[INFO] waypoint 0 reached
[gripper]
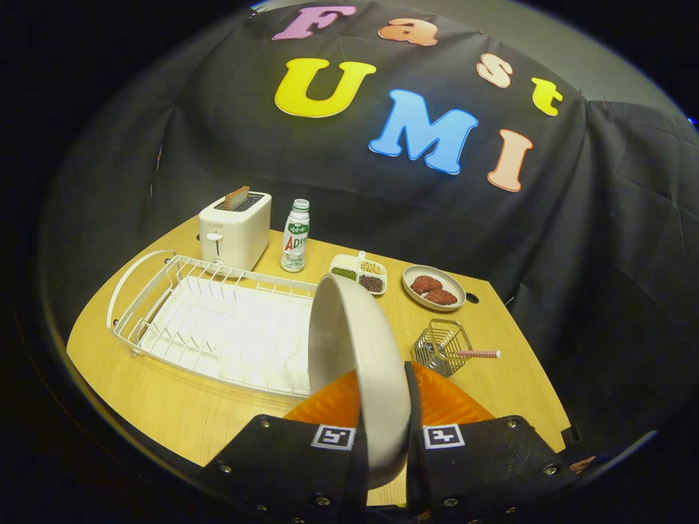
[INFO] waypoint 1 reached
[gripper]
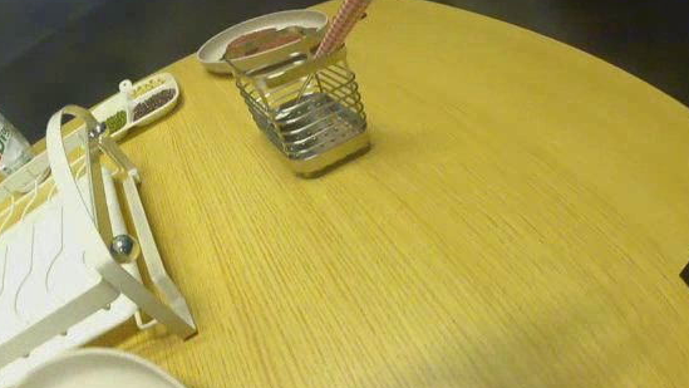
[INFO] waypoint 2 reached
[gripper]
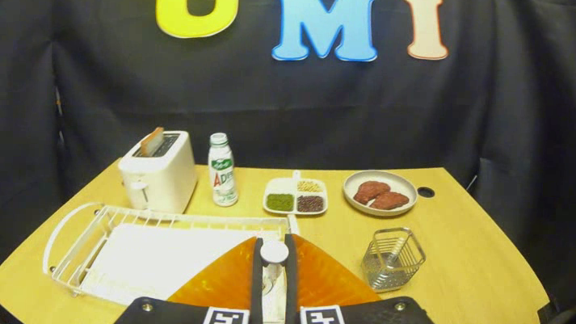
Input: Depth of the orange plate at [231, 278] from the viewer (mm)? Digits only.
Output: 101
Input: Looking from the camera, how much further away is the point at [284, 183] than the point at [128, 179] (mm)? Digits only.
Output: 205
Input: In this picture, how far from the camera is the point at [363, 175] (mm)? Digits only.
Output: 682
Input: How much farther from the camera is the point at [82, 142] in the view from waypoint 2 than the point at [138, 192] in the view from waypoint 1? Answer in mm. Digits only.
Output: 435
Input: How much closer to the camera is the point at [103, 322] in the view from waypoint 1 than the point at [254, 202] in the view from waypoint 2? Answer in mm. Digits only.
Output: 410
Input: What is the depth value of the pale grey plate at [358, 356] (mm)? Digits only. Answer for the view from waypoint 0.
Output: 95
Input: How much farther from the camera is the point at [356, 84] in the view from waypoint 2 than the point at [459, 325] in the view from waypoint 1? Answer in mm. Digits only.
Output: 611
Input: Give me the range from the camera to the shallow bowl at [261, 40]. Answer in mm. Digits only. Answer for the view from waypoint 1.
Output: 523
